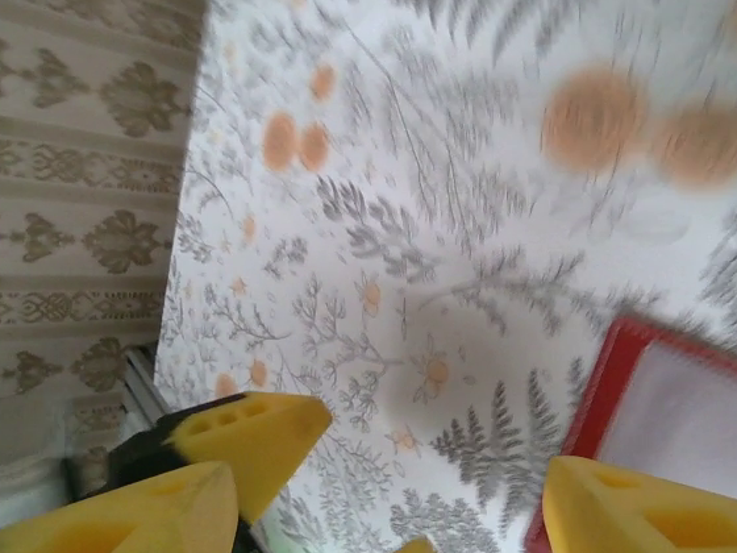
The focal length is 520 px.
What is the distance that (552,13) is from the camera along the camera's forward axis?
20.5 centimetres

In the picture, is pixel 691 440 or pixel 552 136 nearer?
pixel 691 440

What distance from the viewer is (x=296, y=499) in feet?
1.115

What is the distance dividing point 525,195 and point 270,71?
0.225 m

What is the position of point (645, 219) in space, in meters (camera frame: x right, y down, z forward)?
(0.099, -0.020, 0.179)

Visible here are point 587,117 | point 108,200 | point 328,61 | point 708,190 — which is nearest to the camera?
point 708,190

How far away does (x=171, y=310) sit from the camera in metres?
0.487

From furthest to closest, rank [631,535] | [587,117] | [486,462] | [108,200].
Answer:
1. [108,200]
2. [486,462]
3. [587,117]
4. [631,535]

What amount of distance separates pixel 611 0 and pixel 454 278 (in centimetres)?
12.7

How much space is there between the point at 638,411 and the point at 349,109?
0.215 m

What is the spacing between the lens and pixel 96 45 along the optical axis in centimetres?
45.3

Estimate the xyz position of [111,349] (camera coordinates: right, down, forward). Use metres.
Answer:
(-0.280, 0.080, 0.564)

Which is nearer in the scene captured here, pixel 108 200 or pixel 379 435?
pixel 379 435

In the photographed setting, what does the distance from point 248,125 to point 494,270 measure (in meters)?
0.237

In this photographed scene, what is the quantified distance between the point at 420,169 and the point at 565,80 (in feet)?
0.263

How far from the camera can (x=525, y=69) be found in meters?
0.215

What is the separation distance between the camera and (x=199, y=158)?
0.441 m

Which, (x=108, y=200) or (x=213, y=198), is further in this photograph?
(x=108, y=200)

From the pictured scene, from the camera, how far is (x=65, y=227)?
0.491m

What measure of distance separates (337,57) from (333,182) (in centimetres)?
7.3

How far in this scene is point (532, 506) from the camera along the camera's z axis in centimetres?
21.2

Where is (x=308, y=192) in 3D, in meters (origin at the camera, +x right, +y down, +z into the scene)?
(-0.038, -0.053, 0.328)

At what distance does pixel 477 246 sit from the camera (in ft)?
0.764
